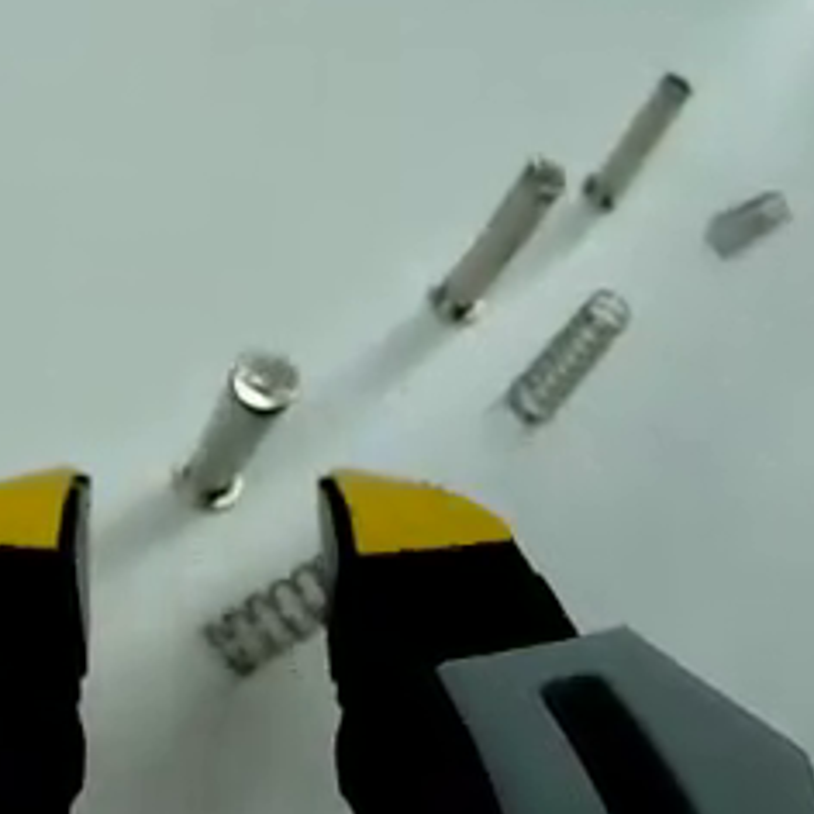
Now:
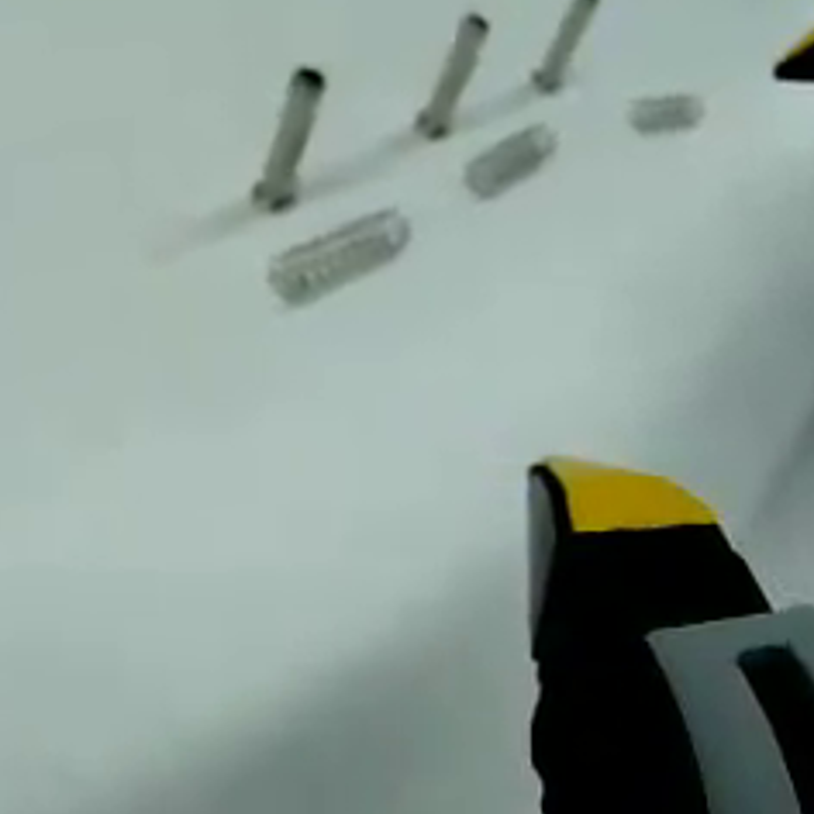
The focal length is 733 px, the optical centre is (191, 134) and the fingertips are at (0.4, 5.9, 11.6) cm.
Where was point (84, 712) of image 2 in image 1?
out of view
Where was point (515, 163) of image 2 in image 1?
[581, 354]
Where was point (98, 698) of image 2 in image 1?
out of view
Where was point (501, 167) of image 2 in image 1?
[563, 365]
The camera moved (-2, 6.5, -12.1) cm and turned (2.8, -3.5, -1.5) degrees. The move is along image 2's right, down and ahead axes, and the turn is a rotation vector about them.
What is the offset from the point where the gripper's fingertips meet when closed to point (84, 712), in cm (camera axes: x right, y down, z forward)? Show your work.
Match in image 1: out of view, so can't triangulate
Depth by eye: about 13.8 cm
Right of the camera: about -2.6 cm
Down from the camera: about 14.3 cm
Offset = (right, down, depth) - fingertips = (-2.6, 14.3, 13.8) - (0.4, 5.9, 11.6) = (-3.0, 8.4, 2.2) cm
Between the fingers? no
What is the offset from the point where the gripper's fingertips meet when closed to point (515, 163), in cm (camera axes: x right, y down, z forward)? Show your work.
Match in image 1: (581, 354)
Lens distortion: too large to triangulate
Depth by eye: about 29.4 cm
Right of the camera: about 14.0 cm
Down from the camera: about 1.3 cm
Offset = (right, down, depth) - fingertips = (14.0, 1.3, 29.4) - (0.4, 5.9, 11.6) = (13.6, -4.6, 17.8) cm
Between the fingers? no
